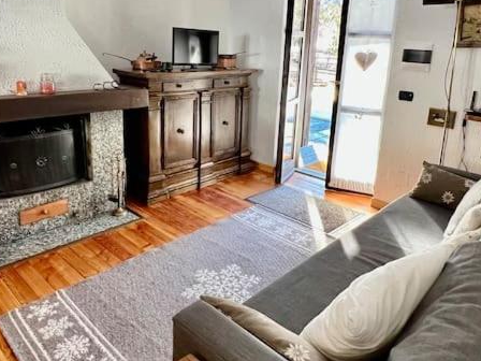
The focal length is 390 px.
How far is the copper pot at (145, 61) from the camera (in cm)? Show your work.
Opposite edges: (130, 62), (160, 62)
Physical size ≈ 25.5 cm
Size in the image = 160 - 130 = 30 px
Depth = focal length × physical size / size in the image = 390 × 25.5 / 30 = 331.5 cm
